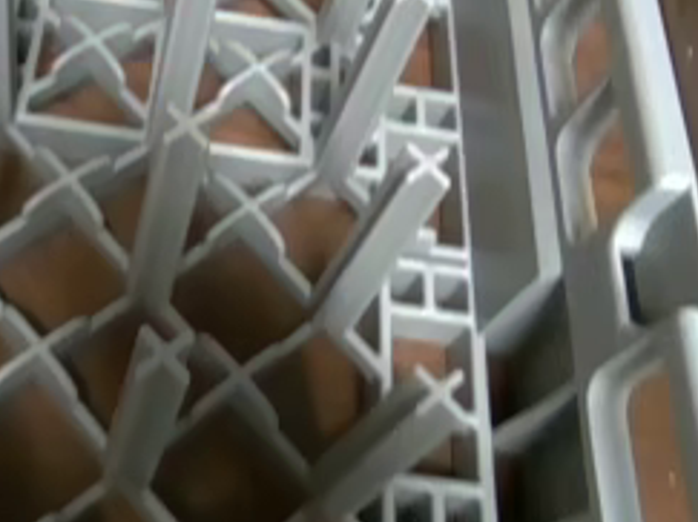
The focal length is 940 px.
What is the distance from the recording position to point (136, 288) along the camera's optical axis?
0.254 meters

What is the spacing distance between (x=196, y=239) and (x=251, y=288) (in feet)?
0.074

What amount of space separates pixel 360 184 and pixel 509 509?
4.29 inches

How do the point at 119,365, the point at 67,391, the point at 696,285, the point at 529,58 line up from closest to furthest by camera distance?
the point at 696,285
the point at 67,391
the point at 119,365
the point at 529,58

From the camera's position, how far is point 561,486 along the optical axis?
0.832 feet

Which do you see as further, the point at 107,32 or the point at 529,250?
the point at 107,32

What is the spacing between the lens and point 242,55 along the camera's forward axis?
31.0 cm

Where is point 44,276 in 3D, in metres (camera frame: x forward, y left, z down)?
(0.269, 0.091, 0.005)

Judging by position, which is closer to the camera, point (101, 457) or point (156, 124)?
point (101, 457)

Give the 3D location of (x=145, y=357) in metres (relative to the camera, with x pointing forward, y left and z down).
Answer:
(0.177, 0.040, 0.019)

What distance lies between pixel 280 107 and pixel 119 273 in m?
0.079

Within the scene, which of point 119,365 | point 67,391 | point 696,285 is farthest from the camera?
point 119,365

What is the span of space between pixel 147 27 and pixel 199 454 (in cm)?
15.0

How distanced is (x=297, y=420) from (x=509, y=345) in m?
0.066

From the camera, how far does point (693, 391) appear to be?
0.197 m

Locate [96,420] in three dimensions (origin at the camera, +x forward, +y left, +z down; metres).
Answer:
(0.252, 0.070, 0.044)

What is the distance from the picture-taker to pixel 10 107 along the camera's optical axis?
0.272 m

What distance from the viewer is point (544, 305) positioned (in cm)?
26.8

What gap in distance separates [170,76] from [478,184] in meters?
0.106

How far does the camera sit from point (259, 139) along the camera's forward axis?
1.024 ft

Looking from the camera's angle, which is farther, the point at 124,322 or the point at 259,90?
the point at 259,90

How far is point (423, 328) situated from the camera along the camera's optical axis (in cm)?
28.9

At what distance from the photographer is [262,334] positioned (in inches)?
11.06
